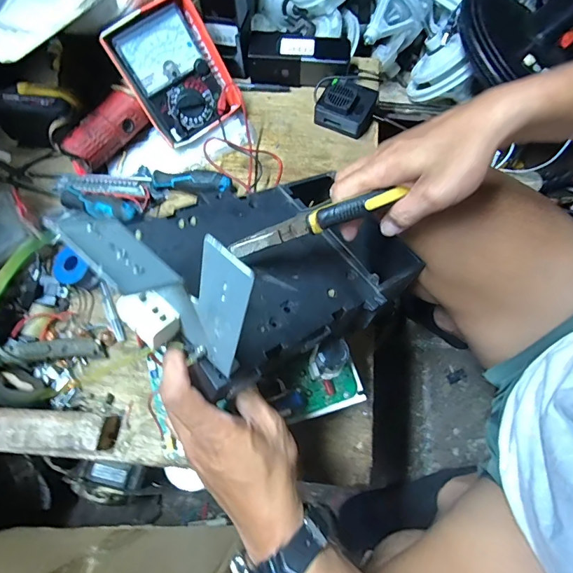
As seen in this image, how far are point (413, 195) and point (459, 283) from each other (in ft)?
0.558

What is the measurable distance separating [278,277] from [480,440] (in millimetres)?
616

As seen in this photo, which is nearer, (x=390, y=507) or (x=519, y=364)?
(x=519, y=364)

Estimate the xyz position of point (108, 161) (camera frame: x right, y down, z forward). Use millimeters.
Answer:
(-267, -188, 590)

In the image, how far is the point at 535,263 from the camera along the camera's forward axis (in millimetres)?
411

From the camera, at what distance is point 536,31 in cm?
64.6

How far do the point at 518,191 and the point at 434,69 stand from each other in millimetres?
467

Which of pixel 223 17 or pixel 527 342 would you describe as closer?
pixel 527 342

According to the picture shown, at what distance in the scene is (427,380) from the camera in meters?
0.801

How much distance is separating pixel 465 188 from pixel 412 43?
690 millimetres

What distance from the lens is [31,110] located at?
548mm

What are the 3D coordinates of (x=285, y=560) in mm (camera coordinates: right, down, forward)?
(-1, 191, 279)

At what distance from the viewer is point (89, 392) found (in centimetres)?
48.5

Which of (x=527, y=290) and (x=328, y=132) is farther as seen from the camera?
(x=328, y=132)

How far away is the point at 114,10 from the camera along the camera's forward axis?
49.4 centimetres

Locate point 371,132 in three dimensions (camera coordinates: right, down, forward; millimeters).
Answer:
(134, -243, 615)

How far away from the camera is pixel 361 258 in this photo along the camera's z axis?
0.532m

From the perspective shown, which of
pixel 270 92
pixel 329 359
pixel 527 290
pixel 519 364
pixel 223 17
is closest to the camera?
pixel 329 359

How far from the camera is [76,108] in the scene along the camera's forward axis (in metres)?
0.557

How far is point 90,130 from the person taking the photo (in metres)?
0.541

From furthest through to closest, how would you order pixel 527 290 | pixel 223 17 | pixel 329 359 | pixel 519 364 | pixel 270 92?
pixel 270 92
pixel 223 17
pixel 519 364
pixel 527 290
pixel 329 359

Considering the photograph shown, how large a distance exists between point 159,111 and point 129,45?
0.084 meters

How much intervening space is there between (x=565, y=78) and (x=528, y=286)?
0.707 ft
